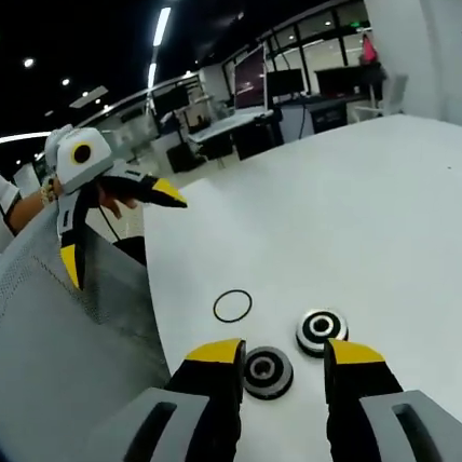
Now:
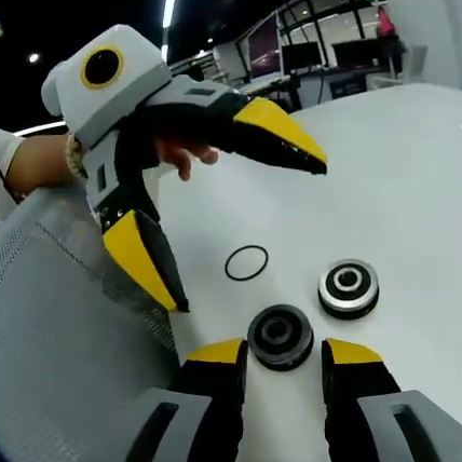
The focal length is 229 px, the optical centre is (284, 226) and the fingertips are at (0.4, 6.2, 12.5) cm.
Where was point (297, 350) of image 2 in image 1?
[280, 384]
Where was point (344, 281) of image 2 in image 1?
[318, 327]
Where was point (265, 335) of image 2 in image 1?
[252, 371]
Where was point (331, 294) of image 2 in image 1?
[308, 337]
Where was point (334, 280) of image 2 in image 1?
[309, 326]
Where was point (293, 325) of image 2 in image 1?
[275, 364]
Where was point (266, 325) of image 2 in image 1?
[253, 363]
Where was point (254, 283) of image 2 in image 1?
[240, 325]
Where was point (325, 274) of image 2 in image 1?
[302, 320]
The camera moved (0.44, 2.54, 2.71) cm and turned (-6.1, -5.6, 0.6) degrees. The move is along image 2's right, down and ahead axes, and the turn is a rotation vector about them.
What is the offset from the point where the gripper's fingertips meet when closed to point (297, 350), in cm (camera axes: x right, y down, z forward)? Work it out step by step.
Same point in image 1: (280, 384)
Lens distortion: too large to triangulate
Estimated depth ≈ 12.3 cm
Right of the camera ≈ 0.8 cm
Down from the camera ≈ 7.5 cm
From the fingertips = (right, down, depth) − fingertips = (0.8, 7.5, 12.3) − (0.4, 6.2, 12.5) = (0.4, 1.3, -0.2) cm
Between the fingers? maybe
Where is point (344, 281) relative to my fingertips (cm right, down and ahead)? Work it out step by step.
Same point in image 1: (318, 327)
Lens distortion: too large to triangulate
Estimated depth ≈ 15.0 cm
Right of the camera ≈ 4.1 cm
Down from the camera ≈ 3.8 cm
From the fingertips = (right, down, depth) − fingertips = (4.1, 3.8, 15.0) − (0.4, 6.2, 12.5) = (3.7, -2.4, 2.5) cm
Between the fingers? no
